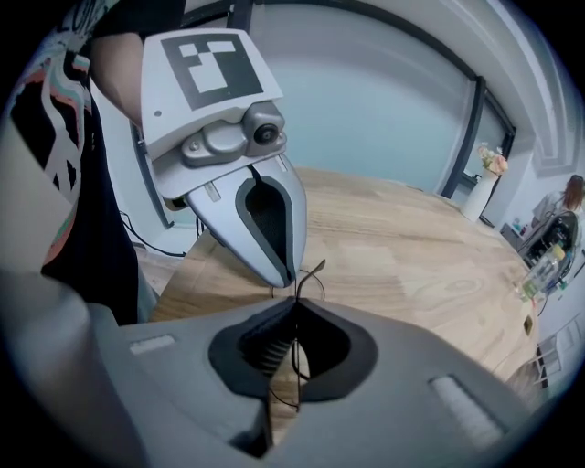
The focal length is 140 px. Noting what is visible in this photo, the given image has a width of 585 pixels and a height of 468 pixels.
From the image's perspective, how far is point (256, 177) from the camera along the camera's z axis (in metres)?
0.121

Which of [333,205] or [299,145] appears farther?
[299,145]

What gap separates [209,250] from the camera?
0.171 meters

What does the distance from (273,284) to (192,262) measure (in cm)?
11.7

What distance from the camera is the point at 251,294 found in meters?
0.132

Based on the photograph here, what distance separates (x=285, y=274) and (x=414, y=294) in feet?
0.559

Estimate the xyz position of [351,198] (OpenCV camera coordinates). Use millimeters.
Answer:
(145, -81, 337)

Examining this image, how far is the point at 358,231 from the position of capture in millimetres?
231

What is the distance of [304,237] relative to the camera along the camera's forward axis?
138 millimetres

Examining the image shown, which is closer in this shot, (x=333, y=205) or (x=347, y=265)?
(x=347, y=265)

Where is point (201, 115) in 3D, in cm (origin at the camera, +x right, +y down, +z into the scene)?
(-6.2, -7.5, 6.4)

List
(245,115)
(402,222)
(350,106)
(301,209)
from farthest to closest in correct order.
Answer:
(350,106) > (402,222) > (301,209) > (245,115)

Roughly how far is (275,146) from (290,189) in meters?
0.043

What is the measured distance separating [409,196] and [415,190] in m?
0.160

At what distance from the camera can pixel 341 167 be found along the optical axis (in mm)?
884

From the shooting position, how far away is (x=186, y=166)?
0.286 feet

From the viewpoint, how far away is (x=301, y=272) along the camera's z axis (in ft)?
0.529
